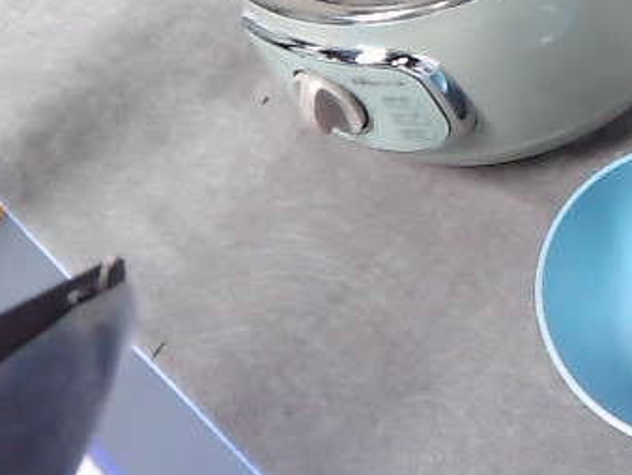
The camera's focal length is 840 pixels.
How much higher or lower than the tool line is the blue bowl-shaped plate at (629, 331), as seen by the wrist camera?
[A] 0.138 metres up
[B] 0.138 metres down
[B] 0.138 metres down

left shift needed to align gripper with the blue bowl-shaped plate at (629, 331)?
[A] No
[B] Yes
[A] No

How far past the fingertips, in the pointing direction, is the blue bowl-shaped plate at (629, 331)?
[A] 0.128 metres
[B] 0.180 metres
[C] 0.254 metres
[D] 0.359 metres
[B] 0.180 metres

